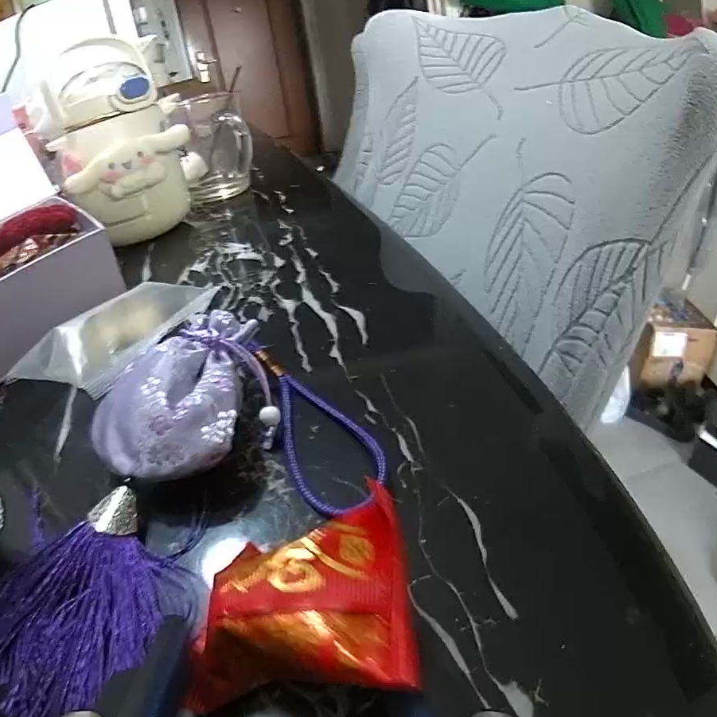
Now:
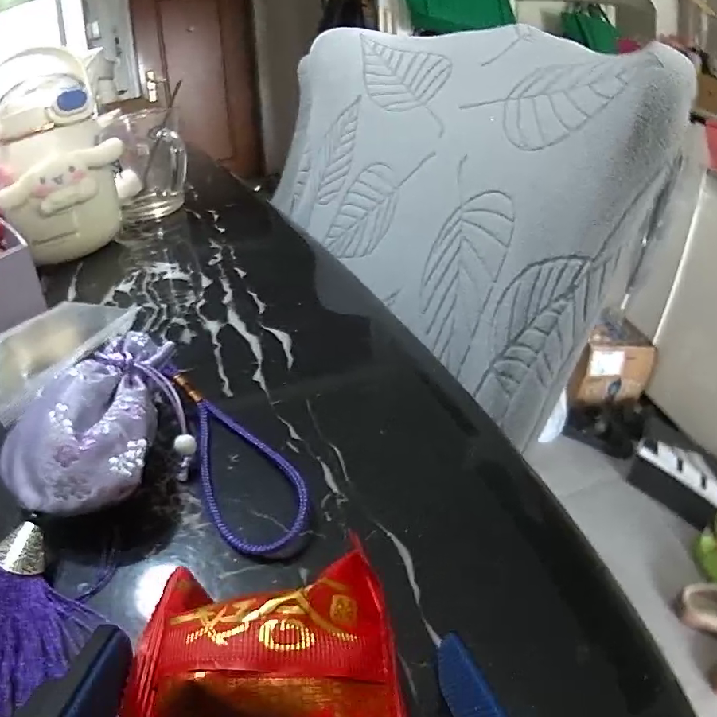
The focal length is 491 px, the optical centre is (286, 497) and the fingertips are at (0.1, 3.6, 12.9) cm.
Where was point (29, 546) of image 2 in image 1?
[122, 508]
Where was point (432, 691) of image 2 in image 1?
[496, 646]
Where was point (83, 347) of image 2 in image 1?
[166, 324]
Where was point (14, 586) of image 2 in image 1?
[108, 546]
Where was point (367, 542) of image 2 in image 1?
[439, 507]
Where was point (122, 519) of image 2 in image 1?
[210, 484]
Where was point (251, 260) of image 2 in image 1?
[319, 240]
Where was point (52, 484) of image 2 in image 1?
[146, 451]
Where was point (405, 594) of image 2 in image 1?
[473, 554]
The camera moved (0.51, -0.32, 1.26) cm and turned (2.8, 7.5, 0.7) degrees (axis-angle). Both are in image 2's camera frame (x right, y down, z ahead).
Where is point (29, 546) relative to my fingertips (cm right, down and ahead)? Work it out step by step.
Match in image 1: (122, 508)
Lens distortion: too large to triangulate
Depth by eye ≈ 13.8 cm
Right of the camera ≈ -8.0 cm
Down from the camera ≈ 1.5 cm
From the fingertips = (right, down, depth) - fingertips = (-8.0, 1.5, 13.8) - (0.1, 3.6, 12.9) = (-8.1, -2.1, 0.9) cm
Is that point where the fingertips would close? no
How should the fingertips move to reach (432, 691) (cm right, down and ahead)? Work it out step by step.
Match in image 1: (496, 646)
Lens distortion: too large to triangulate
Depth by eye ≈ 11.5 cm
Right of the camera ≈ 3.8 cm
Down from the camera ≈ 4.9 cm
From the fingertips = (right, down, depth) - fingertips = (3.8, 4.9, 11.5) - (0.1, 3.6, 12.9) = (3.7, 1.3, -1.4) cm
Is that point where the fingertips would close? maybe
